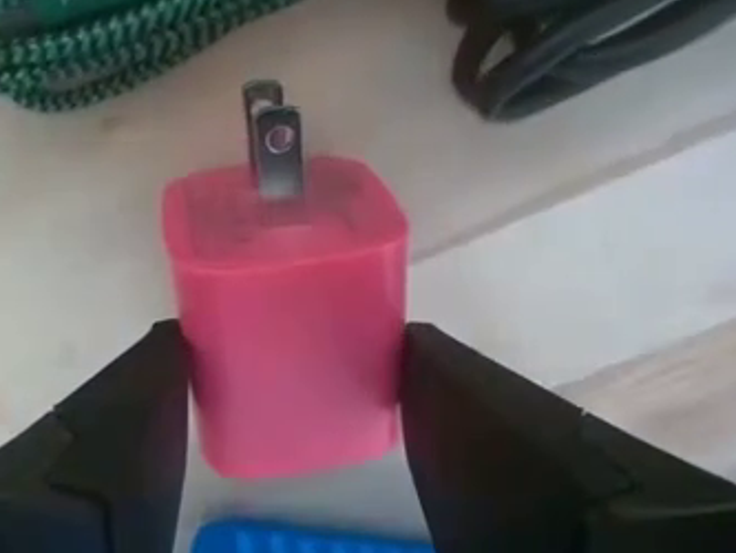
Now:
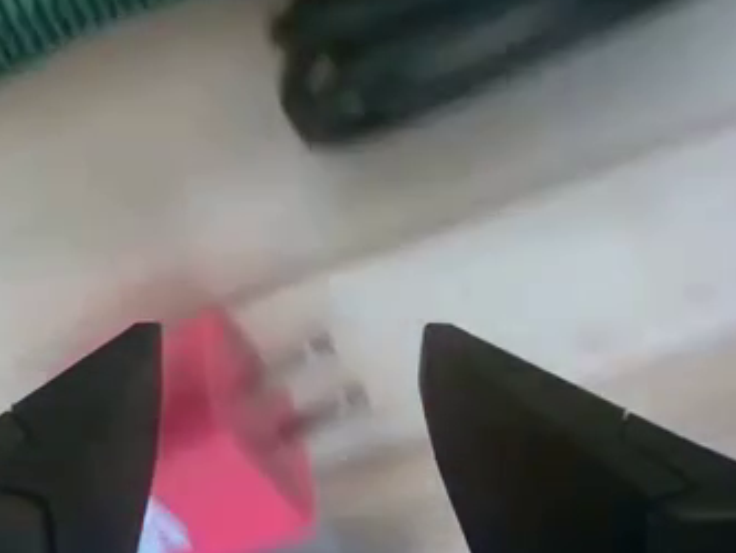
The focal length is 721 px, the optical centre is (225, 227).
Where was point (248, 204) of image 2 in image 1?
[399, 177]
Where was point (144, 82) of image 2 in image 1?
[303, 64]
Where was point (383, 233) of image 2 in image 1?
[528, 197]
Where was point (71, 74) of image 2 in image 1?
[232, 59]
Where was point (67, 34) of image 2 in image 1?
[243, 21]
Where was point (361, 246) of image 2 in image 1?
[507, 211]
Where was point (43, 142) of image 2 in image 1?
[201, 129]
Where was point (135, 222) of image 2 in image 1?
hidden
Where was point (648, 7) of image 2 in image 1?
out of view
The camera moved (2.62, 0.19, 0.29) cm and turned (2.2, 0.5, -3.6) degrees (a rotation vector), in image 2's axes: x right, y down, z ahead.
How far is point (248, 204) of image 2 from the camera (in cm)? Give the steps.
Same point in image 1: (399, 177)
Lens distortion: small
Corrected for the turn = (399, 177) rotated by (-2.2, -0.5, 3.6) degrees = (394, 216)
Disparity in x = 394 - 248 = 146 px
Pixels from centre = 394 - 225 = 169 px
Depth = (focal length × move right - pixels from centre × move ahead) / disparity = (721 × 2.62 - 169 × 0.29) / 146 = (1889.02 - 49.01) / 146 = 1840.01 / 146 = 12.6 cm
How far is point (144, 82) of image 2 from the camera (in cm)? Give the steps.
Same point in image 1: (303, 64)
Lens distortion: small
Corrected for the turn = (303, 64) rotated by (-2.2, -0.5, 3.6) degrees = (305, 98)
Disparity in x = 305 - 144 = 161 px
Pixels from centre = 305 - 225 = 80 px
Depth = (focal length × move right - pixels from centre × move ahead) / disparity = (721 × 2.62 - 80 × 0.29) / 161 = (1889.02 - 23.2) / 161 = 1865.82 / 161 = 11.6 cm
